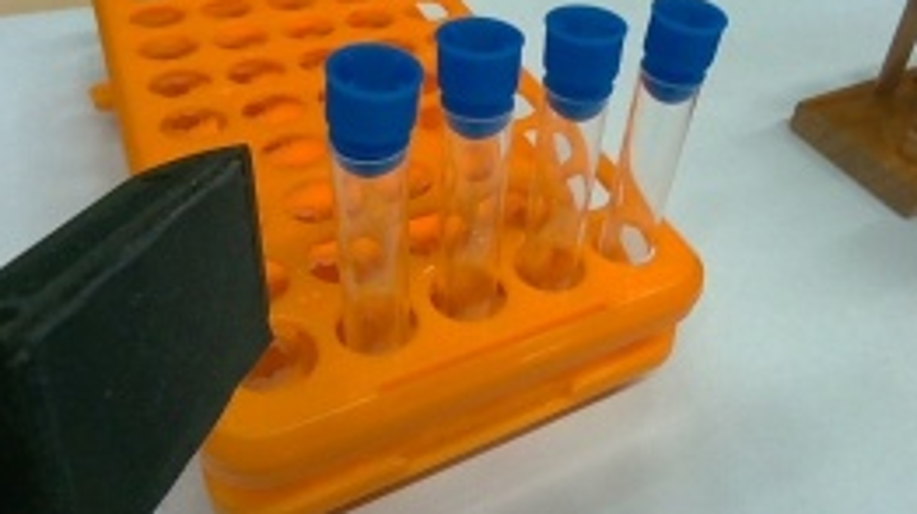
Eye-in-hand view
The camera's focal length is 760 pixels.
Q: If this photo were flipped vertically, which side would the corner test tube at (x=691, y=22) be on, right or left?
A: Right.
Q: Should someone behind the camera, looking the same way, grab the corner test tube at (x=691, y=22) with their right or left hand to avoid reaching across their body?
A: Right.
